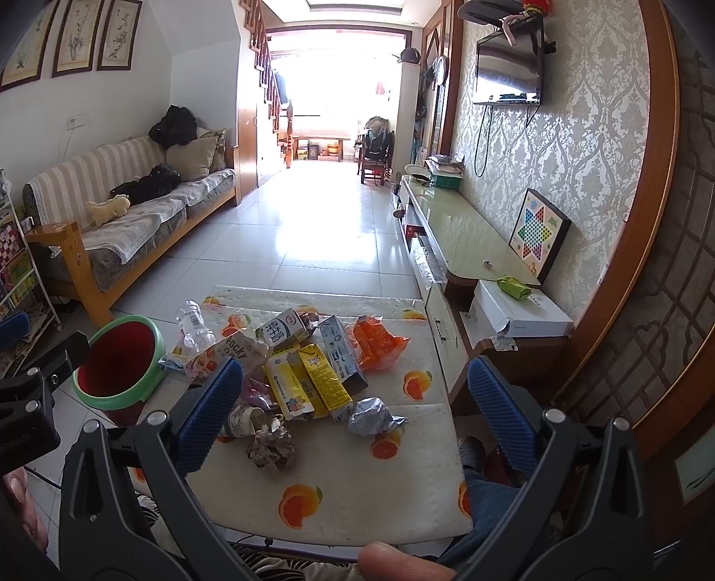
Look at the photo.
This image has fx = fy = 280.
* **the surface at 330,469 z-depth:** 0.321 metres
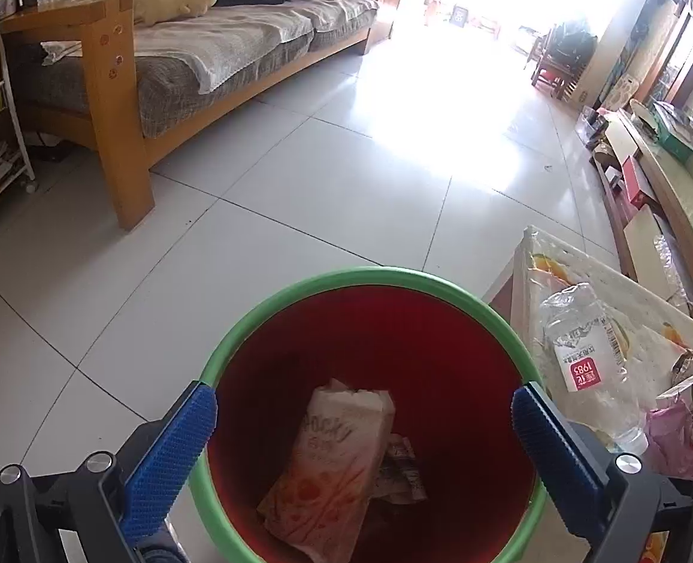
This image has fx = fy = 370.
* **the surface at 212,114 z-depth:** 0.956 metres
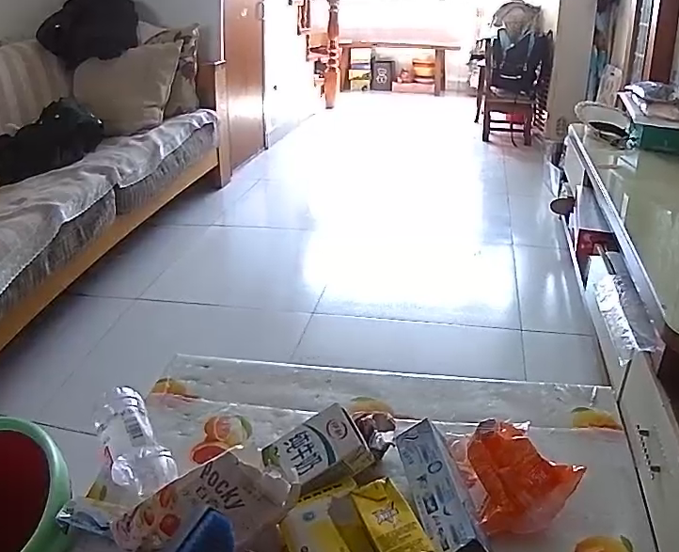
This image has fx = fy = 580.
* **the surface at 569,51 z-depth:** 3.036 metres
